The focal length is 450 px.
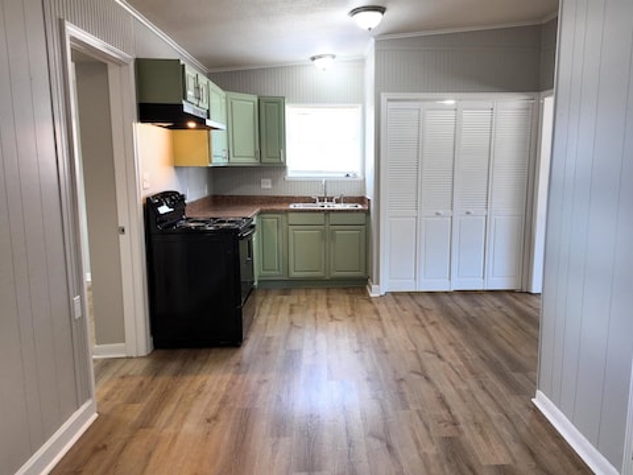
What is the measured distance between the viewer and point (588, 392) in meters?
2.14

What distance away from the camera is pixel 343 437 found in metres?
2.44

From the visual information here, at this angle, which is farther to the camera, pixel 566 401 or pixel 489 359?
pixel 489 359

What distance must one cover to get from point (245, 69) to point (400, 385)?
433cm

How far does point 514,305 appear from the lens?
4613 mm

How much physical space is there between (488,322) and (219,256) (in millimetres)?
2508

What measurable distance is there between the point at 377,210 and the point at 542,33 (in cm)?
254

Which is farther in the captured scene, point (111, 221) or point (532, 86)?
point (532, 86)

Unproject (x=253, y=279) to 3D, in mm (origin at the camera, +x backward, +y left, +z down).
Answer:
(-4492, 599, 404)

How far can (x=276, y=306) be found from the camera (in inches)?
189

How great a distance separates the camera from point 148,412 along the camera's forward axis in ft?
9.13

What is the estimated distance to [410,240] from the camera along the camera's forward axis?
5.01m

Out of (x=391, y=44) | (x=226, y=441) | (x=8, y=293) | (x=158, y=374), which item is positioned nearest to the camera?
(x=8, y=293)

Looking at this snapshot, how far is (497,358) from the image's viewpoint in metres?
3.37

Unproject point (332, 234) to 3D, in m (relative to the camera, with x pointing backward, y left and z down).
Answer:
(-5.32, -0.20, -0.04)

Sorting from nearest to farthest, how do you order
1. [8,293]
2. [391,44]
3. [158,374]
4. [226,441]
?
[8,293] → [226,441] → [158,374] → [391,44]

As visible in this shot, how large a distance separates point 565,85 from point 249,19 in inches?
99.3

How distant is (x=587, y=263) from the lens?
215 centimetres

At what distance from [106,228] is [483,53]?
13.1 feet

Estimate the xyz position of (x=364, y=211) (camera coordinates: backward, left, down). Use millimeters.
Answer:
(-5286, -572, -302)

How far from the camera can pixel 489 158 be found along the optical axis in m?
4.88

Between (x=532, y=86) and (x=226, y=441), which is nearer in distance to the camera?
(x=226, y=441)

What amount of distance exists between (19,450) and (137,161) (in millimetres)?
1971
